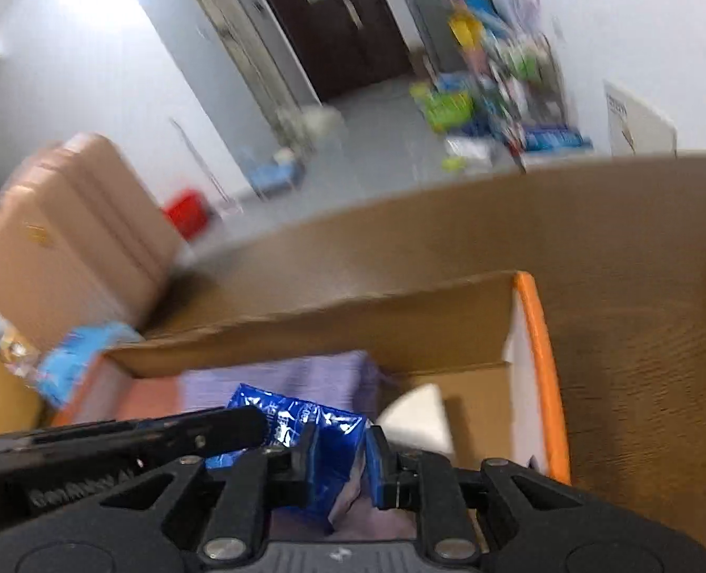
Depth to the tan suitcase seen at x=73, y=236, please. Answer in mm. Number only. 321
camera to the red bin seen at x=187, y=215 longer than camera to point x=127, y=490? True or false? True.
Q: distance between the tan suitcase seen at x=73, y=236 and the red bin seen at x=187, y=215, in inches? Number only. 102.3
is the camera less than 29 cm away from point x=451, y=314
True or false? True.
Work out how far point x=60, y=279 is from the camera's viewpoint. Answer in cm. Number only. 33.8
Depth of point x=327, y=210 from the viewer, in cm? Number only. 215.0
